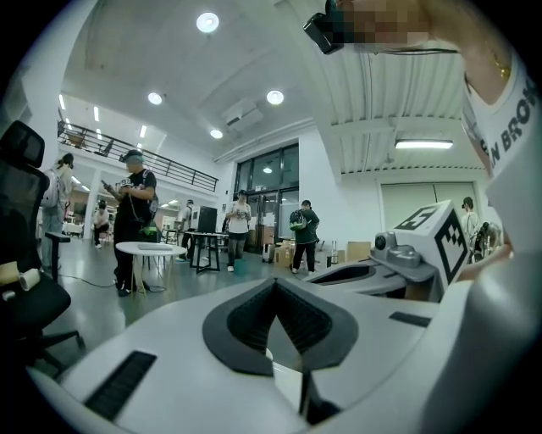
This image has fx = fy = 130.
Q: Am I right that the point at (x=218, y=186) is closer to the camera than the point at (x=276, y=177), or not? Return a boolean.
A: false
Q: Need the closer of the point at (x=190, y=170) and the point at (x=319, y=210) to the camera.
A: point at (x=319, y=210)
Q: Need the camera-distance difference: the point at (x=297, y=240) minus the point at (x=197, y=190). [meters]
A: -2.76
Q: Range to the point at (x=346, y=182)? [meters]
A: 3.34
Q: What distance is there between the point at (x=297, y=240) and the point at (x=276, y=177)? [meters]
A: 3.18
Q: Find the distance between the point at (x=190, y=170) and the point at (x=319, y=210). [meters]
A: 5.99
